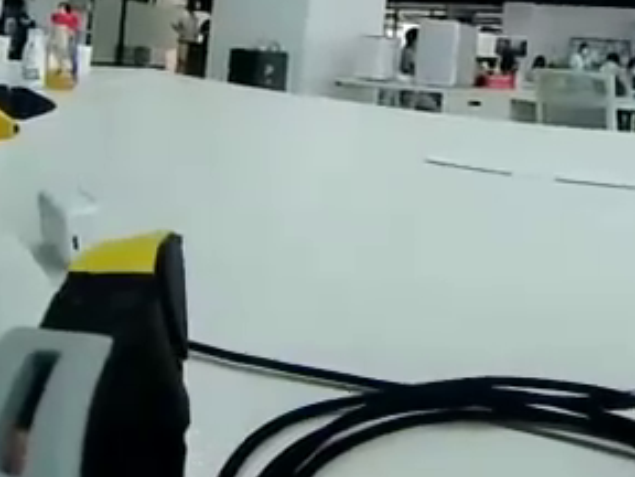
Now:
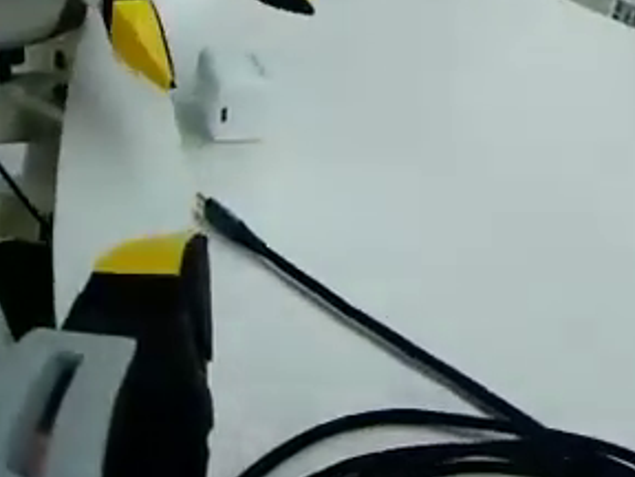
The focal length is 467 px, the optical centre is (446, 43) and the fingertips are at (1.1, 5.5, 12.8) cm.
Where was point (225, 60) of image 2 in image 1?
[62, 197]
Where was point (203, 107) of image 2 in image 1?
[55, 241]
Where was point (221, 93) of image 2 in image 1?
[68, 224]
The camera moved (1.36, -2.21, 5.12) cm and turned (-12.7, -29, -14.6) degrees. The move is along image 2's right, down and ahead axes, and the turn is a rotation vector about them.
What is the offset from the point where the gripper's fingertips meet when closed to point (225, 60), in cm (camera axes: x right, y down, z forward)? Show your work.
Match in image 1: (62, 197)
Lens distortion: too large to triangulate
Estimated depth ~ 22.5 cm
Right of the camera ~ -11.6 cm
Down from the camera ~ 0.9 cm
From the fingertips = (right, down, depth) - fingertips = (-11.6, 0.9, 22.5) - (1.1, 5.5, 12.8) = (-12.7, -4.6, 9.7) cm
Would the fingertips close on that exact spot? no
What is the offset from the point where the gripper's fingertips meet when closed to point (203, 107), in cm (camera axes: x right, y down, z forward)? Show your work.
Match in image 1: (55, 241)
Lens distortion: too large to triangulate
Estimated depth ~ 21.9 cm
Right of the camera ~ -12.7 cm
Down from the camera ~ 3.3 cm
From the fingertips = (right, down, depth) - fingertips = (-12.7, 3.3, 21.9) - (1.1, 5.5, 12.8) = (-13.8, -2.2, 9.1) cm
Would the fingertips close on that exact spot? no
